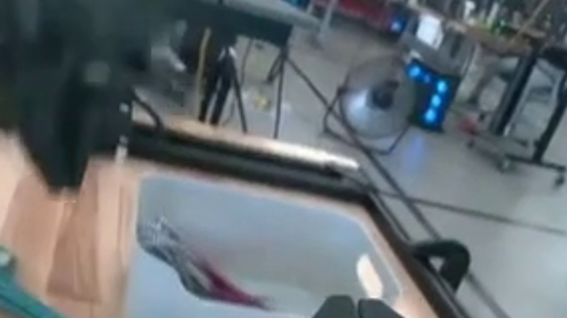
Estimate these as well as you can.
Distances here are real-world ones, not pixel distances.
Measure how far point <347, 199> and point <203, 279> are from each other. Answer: 35 cm
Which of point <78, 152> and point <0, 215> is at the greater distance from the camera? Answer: point <0, 215>
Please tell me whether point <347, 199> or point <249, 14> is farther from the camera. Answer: point <249, 14>
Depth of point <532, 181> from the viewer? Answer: 452 cm
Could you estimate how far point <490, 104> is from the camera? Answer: 475 cm
